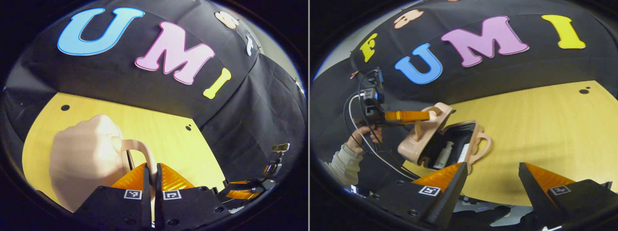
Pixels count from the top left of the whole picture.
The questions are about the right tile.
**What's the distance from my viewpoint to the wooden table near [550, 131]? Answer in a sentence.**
The camera is 13 inches from the wooden table near [550, 131].

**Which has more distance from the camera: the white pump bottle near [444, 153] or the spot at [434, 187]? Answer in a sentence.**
It's the white pump bottle near [444, 153].

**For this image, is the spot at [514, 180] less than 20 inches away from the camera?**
yes

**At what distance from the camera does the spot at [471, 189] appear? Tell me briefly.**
Roughly 13 inches.

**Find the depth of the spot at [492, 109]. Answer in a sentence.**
The depth is 25 inches.

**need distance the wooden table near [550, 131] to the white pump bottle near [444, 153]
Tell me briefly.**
Somewhere around 18 inches.

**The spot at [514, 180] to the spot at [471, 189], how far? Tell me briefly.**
6 inches

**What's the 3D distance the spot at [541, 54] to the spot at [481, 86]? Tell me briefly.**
Around 16 inches, point to point.

